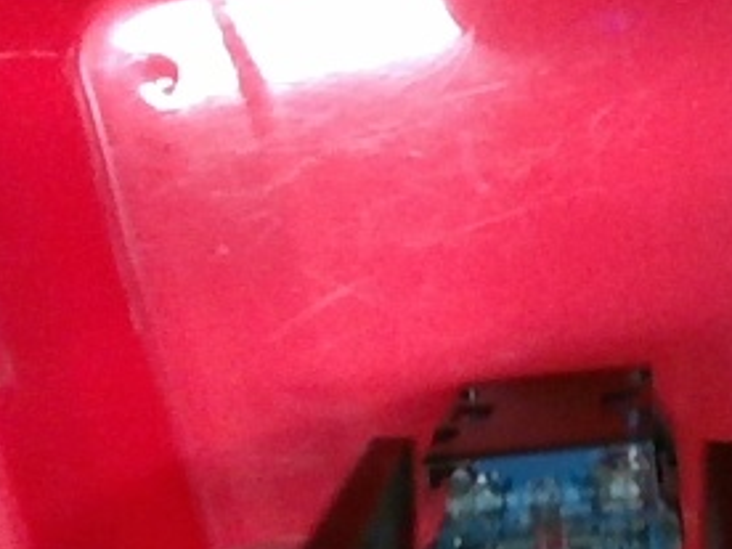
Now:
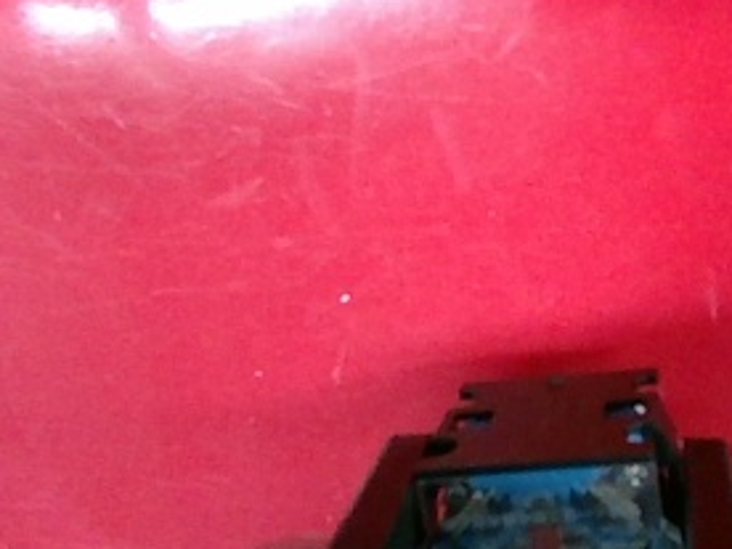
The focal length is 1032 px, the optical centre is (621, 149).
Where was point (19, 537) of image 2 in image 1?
out of view
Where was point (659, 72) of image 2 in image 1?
out of view
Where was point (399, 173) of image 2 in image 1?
out of view
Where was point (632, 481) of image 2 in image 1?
moved
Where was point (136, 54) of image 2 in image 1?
out of view
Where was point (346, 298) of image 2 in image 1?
out of view
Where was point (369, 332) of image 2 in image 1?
out of view
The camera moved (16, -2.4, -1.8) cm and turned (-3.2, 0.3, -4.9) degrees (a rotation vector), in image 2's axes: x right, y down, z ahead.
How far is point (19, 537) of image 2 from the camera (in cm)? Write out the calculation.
Same point in image 1: out of view, so can't triangulate
Depth ≈ 19.2 cm
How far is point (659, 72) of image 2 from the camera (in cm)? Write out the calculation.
Same point in image 1: out of view, so can't triangulate
Depth ≈ 16.6 cm
